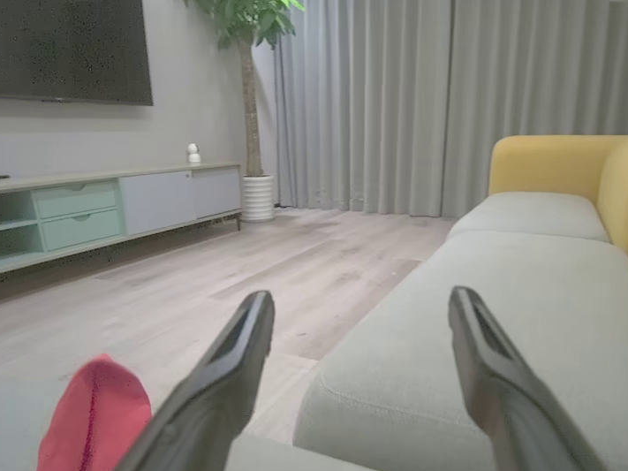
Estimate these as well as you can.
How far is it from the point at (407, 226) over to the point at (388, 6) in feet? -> 5.8 feet
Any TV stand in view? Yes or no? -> Yes
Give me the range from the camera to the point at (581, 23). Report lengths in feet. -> 9.7 feet
